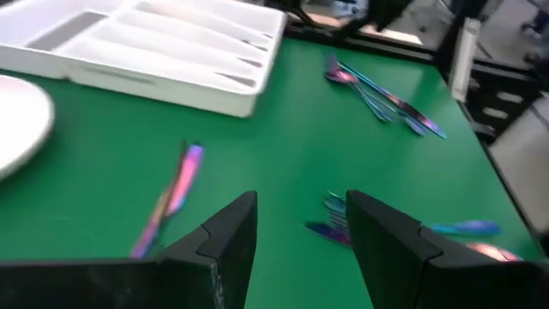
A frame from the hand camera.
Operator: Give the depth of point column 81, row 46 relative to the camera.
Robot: About 14.4 inches from the camera.
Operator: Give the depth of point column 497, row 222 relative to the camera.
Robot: About 12.3 inches from the camera.
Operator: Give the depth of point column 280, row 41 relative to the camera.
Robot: About 22.2 inches from the camera.
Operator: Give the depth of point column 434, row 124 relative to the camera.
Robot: About 17.1 inches from the camera.
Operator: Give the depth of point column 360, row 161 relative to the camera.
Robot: About 14.0 inches from the camera.
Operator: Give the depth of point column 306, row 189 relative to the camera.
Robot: About 12.3 inches from the camera.
